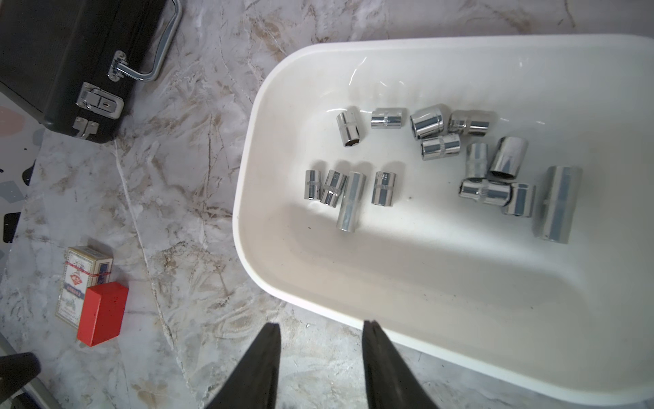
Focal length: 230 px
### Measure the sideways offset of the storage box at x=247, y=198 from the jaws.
Estimate: 5.9 centimeters to the left.

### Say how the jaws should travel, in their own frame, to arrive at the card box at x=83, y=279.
It's 30.5 centimeters to the left, 12.4 centimeters down and 15.5 centimeters forward in the gripper's frame.

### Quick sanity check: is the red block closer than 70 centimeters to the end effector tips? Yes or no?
Yes

